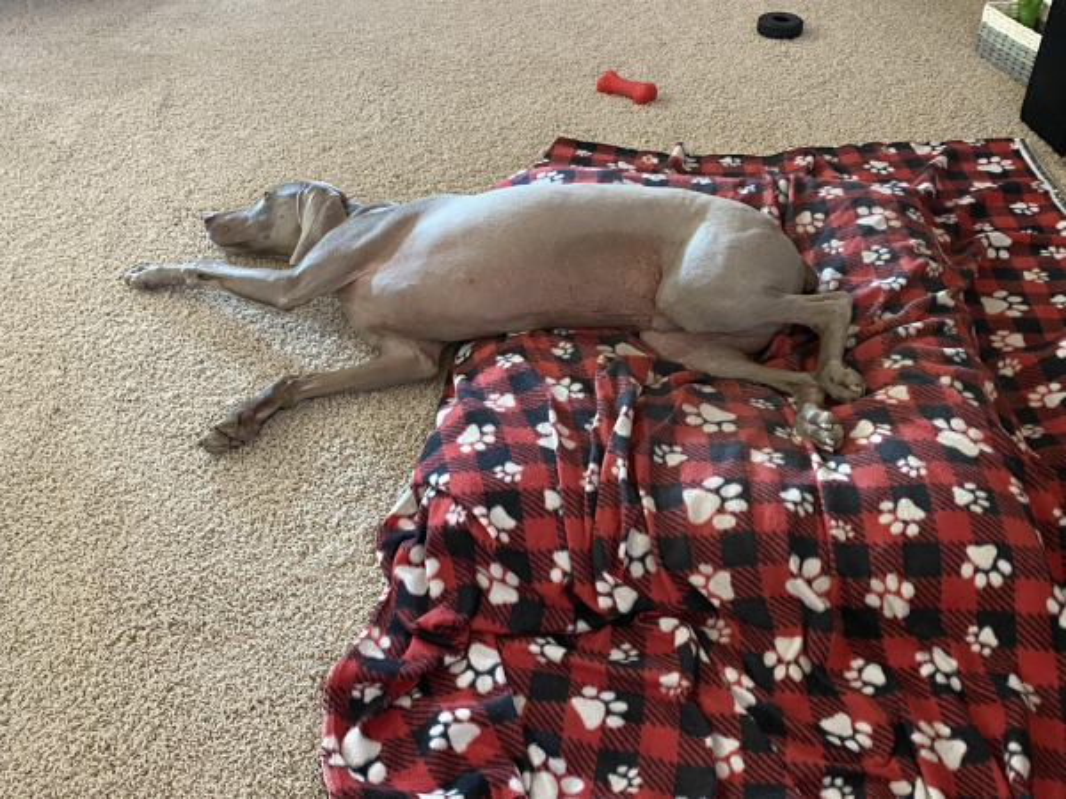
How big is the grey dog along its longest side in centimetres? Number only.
108
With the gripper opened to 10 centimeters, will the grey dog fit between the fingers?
Nope
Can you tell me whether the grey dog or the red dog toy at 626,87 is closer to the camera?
grey dog
